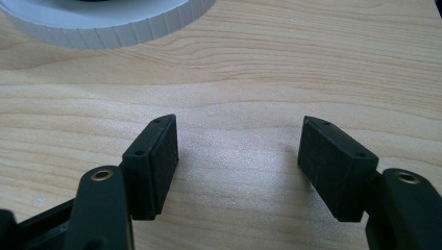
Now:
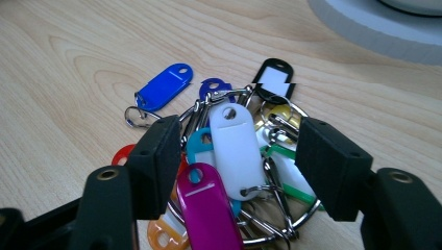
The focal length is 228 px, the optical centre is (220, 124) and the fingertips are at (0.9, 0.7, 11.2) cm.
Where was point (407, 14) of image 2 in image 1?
[82, 1]
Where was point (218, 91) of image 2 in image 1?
out of view
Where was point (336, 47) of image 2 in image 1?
[22, 51]
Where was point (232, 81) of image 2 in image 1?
out of view
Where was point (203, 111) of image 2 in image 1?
out of view
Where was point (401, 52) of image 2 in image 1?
[82, 42]
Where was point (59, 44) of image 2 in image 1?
out of view
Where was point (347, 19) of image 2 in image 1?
[26, 22]
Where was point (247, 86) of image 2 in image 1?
out of view
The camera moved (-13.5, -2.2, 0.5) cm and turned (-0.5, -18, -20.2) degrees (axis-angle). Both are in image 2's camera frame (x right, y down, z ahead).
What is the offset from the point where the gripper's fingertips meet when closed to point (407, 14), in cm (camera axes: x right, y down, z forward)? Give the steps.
In image 1: (82, 1)
Lens distortion: small
Without the rotation = (82, 1) rotated by (0.5, 18, 20.2) degrees = (209, -14)
Shift in x = 209 − 407 = -198 px
Pixels from centre = 209 − 220 = -11 px
Depth = (focal length × move right − pixels from centre × move ahead) ÷ shift = (228 × (-13.5) − (-11) × 0.5) ÷ (-198) = (-3078 − (-5.5)) ÷ (-198) = -3072.5 ÷ (-198) = 15.5 cm
Right of the camera = (x − centre x) × depth ÷ focal length = (407 − 220) × 15.5 ÷ 228 = 12.7 cm
Down from the camera = (y − centre y) × depth ÷ focal length = (14 − 124) × 15.5 ÷ 228 = -7.5 cm
Offset = (right, down, depth) − fingertips = (12.7, -7.5, 15.5) − (0.9, 0.7, 11.2) = (11.8, -8.2, 4.3) cm
Is that point where the fingertips would close? no
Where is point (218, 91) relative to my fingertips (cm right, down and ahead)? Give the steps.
In image 1: out of view, so can't triangulate
Depth ≈ 14.7 cm
Right of the camera = (x − centre x) × depth ÷ focal length = (218 − 220) × 14.7 ÷ 228 = -0.1 cm
Down from the camera = (y − centre y) × depth ÷ focal length = (91 − 124) × 14.7 ÷ 228 = -2.1 cm
Offset = (right, down, depth) − fingertips = (-0.1, -2.1, 14.7) − (0.9, 0.7, 11.2) = (-1.0, -2.8, 3.5) cm
Is that point where the fingertips would close? no
